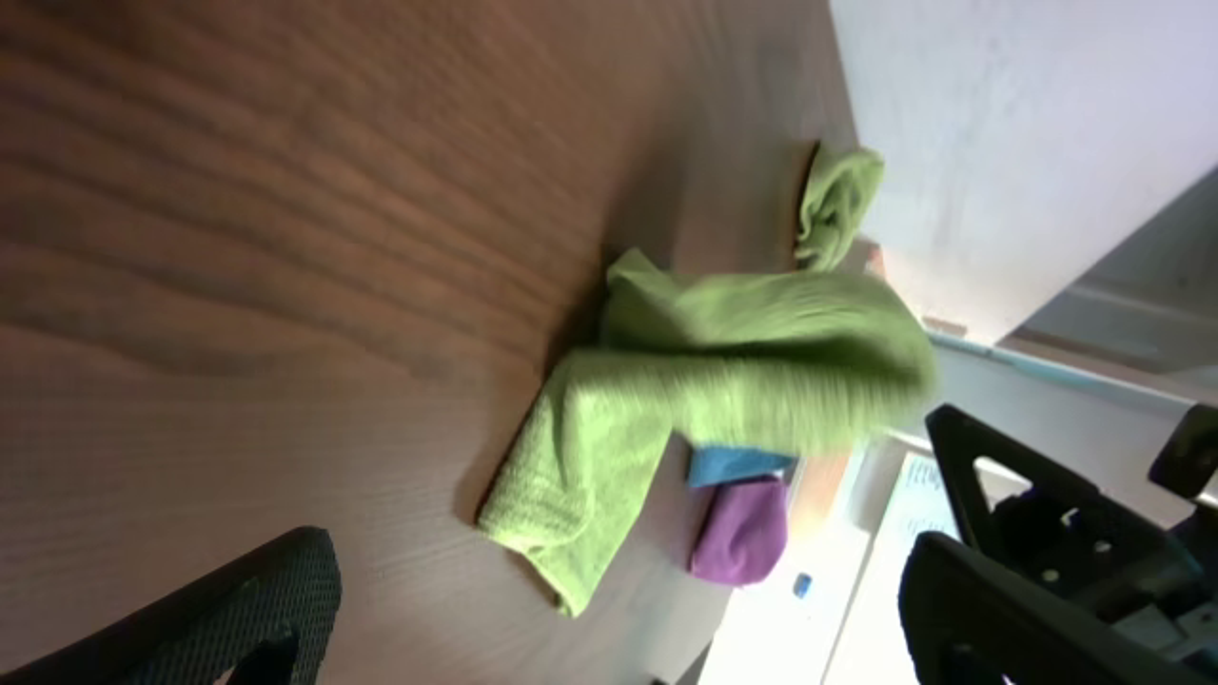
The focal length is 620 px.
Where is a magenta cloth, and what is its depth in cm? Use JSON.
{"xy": [743, 543], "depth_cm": 70.9}
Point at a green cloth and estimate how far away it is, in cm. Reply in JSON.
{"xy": [767, 362], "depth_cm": 29.9}
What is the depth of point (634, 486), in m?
0.407
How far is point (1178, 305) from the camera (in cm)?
240.4
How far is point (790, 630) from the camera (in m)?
3.476
